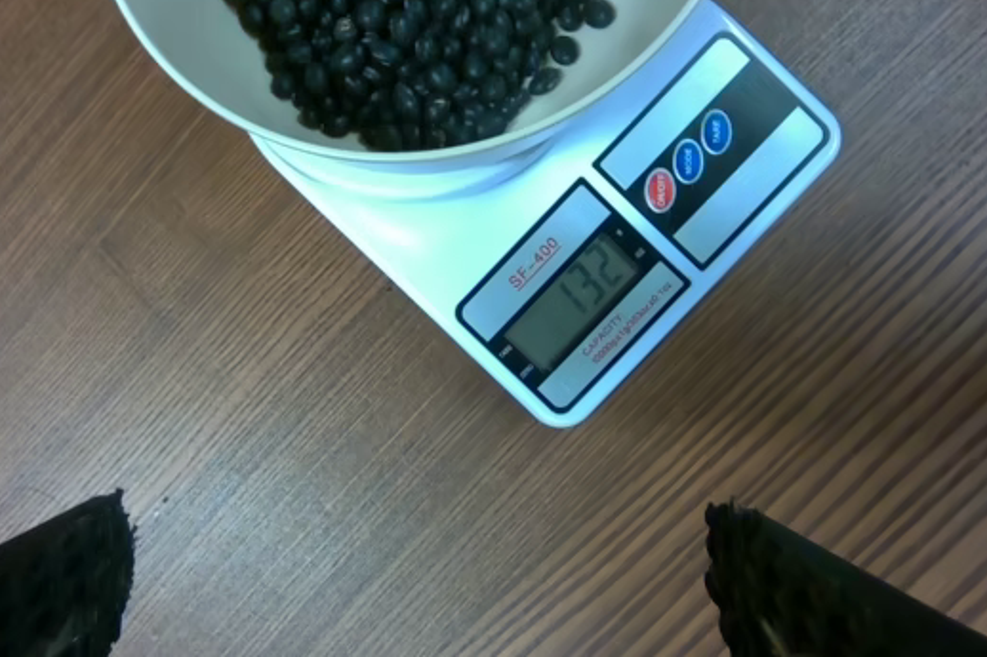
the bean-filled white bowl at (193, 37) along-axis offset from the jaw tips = 12.7 cm
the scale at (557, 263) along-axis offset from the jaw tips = 13.7 cm
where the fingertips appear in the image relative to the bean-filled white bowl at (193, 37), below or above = below
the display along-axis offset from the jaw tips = 13.6 cm
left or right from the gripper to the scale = right
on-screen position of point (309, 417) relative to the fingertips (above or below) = above
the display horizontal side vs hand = right
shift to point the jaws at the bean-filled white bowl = 7.0 cm left; 6.6 cm up
